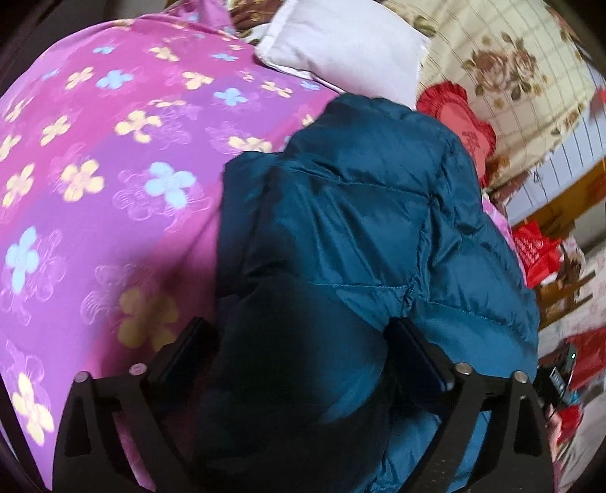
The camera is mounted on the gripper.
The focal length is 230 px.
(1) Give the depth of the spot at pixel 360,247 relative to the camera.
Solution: 97 millimetres
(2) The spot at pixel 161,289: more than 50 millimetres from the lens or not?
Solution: yep
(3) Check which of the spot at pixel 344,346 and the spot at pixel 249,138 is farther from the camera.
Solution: the spot at pixel 249,138
